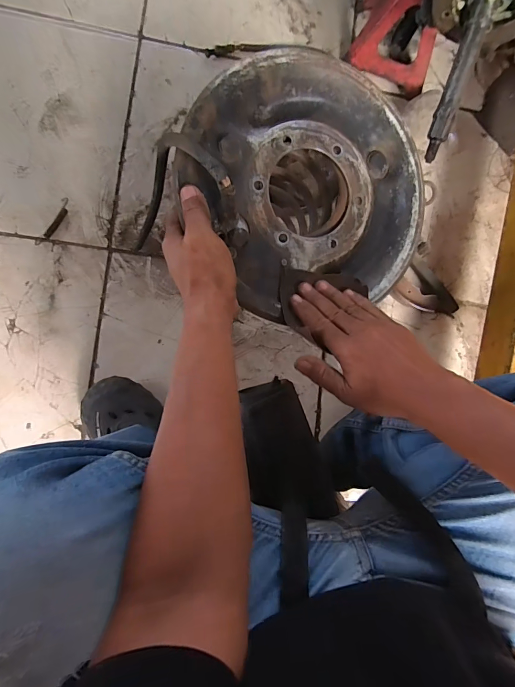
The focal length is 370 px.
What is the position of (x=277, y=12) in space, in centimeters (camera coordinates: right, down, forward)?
(3.9, -63.1, 70.1)

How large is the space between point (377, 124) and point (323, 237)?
0.139 meters

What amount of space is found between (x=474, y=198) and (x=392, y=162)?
45.9 cm

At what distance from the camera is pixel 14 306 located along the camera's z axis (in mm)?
617

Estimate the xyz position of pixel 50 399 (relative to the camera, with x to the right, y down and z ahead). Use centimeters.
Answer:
(-34.8, 9.5, 62.0)

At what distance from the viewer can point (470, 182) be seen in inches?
29.75

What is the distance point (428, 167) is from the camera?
0.731 metres

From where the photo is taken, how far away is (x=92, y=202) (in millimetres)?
637

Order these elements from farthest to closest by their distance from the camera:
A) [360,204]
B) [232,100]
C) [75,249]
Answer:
[75,249], [360,204], [232,100]

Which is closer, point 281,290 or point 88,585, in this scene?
point 88,585

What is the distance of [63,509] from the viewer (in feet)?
0.716

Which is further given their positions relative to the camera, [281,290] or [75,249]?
[75,249]

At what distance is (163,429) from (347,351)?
0.568ft

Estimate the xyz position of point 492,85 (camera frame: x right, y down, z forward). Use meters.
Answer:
(0.492, -0.540, 0.770)

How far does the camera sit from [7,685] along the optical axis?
19.1 centimetres

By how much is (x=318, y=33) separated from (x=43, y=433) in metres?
0.894

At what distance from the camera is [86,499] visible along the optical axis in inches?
9.19

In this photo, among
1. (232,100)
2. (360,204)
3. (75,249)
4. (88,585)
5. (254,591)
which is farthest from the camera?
(75,249)

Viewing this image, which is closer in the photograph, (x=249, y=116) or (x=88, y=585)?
(x=88, y=585)

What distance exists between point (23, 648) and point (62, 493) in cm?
7.4

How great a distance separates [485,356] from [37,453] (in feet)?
2.120

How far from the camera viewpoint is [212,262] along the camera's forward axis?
31.0 cm

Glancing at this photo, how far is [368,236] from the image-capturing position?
1.402 feet
